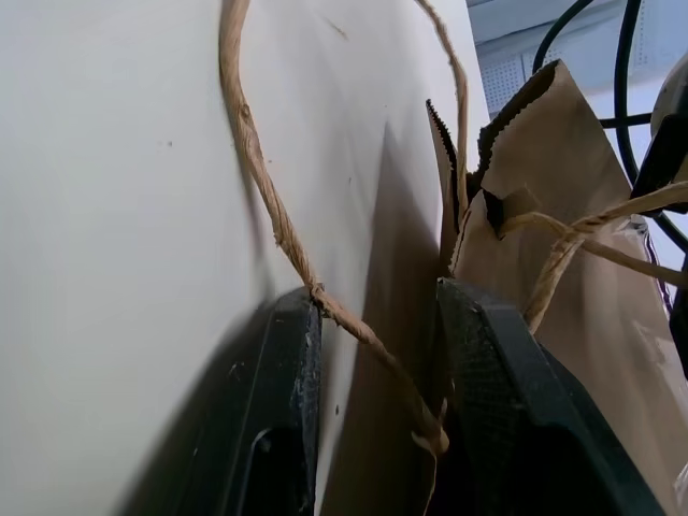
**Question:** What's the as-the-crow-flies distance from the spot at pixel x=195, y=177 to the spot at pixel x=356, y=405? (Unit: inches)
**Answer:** about 2.7 in

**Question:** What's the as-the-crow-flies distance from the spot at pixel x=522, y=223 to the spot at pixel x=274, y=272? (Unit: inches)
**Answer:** about 3.3 in

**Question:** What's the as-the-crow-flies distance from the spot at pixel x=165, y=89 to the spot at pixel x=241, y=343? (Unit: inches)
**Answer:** about 1.9 in

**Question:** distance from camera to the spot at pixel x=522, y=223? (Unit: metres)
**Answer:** about 0.134 m

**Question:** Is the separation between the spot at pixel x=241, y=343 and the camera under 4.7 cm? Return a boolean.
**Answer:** false

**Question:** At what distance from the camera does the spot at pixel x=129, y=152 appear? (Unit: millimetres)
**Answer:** about 70 mm

